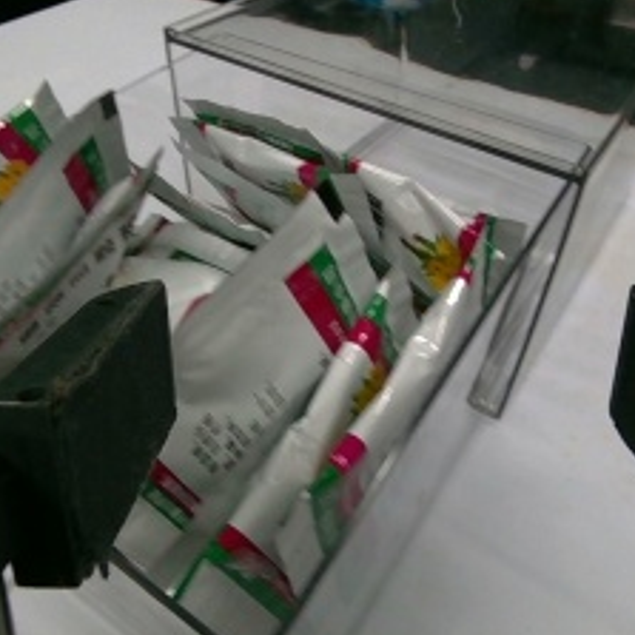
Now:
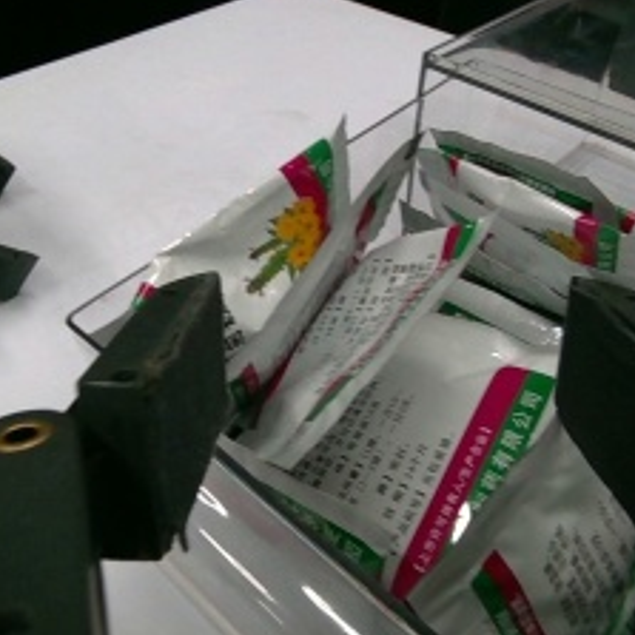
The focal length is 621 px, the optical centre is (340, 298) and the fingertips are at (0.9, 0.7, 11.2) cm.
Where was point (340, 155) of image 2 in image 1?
[49, 118]
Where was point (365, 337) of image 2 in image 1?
[70, 281]
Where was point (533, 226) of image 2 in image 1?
[276, 180]
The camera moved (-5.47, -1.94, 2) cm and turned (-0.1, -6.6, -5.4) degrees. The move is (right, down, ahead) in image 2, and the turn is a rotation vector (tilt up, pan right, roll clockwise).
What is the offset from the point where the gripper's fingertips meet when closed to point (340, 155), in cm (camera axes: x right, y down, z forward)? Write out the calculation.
Match in image 1: (49, 118)
Lens distortion: small
With the camera's turn undone = (49, 118) rotated by (0.1, 6.6, 5.4) degrees = (149, 103)
Disparity in x = 149 - 340 = -191 px
Pixels from centre = 149 - 340 = -191 px
Depth = (focal length * move right - pixels from centre * move ahead) / disparity = (621 * (-5.47) - (-191) * 2) / (-191) = (-3396.87 - (-382)) / (-191) = -3014.87 / (-191) = 15.8 cm
Right of the camera = (x - centre x) * depth / focal length = (340 - 340) * 15.8 / 621 = 0.0 cm
Down from the camera = (y - centre y) * depth / focal length = (155 - 298) * 15.8 / 621 = -3.6 cm
Offset = (right, down, depth) - fingertips = (0.0, -3.6, 15.8) - (0.9, 0.7, 11.2) = (-0.9, -4.3, 4.6) cm
Between the fingers? no
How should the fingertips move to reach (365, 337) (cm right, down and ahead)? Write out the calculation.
Match in image 1: (70, 281)
Lens distortion: small
With the camera's turn undone = (70, 281) rotated by (0.1, 6.6, 5.4) degrees = (154, 260)
Disparity in x = 154 - 365 = -211 px
Pixels from centre = 154 - 340 = -186 px
Depth = (focal length * move right - pixels from centre * move ahead) / disparity = (621 * (-5.47) - (-186) * 2) / (-211) = (-3396.87 - (-372)) / (-211) = -3024.87 / (-211) = 14.3 cm
Right of the camera = (x - centre x) * depth / focal length = (365 - 340) * 14.3 / 621 = 0.6 cm
Down from the camera = (y - centre y) * depth / focal length = (337 - 298) * 14.3 / 621 = 0.9 cm
Offset = (right, down, depth) - fingertips = (0.6, 0.9, 14.3) - (0.9, 0.7, 11.2) = (-0.3, 0.2, 3.1) cm
Between the fingers? no
